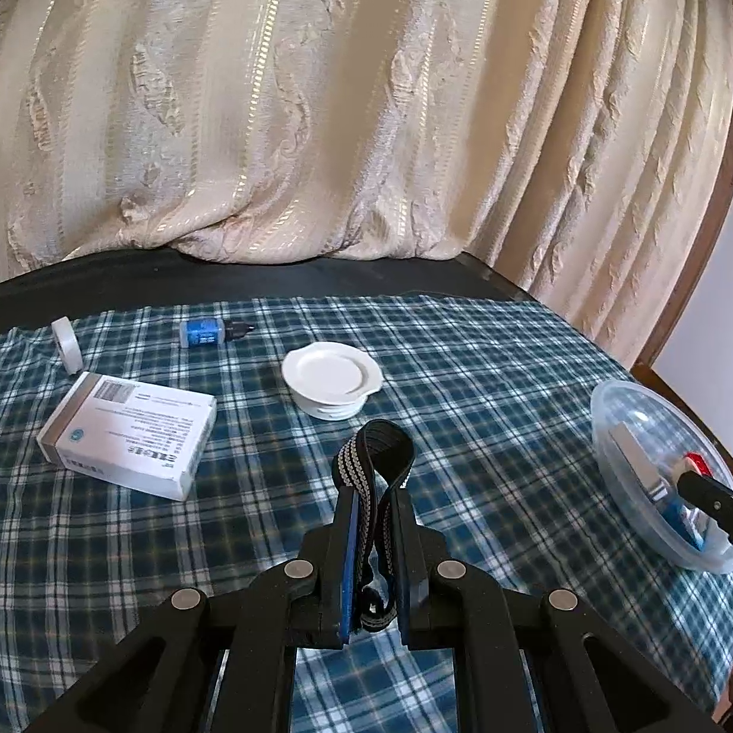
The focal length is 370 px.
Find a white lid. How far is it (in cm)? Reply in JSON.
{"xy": [329, 373], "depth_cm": 23.8}
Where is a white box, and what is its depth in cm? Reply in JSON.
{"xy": [134, 435], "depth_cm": 16.4}
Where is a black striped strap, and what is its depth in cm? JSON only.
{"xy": [382, 449], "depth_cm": 13.8}
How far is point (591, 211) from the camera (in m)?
0.685
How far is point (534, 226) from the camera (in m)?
0.565
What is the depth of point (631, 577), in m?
0.181
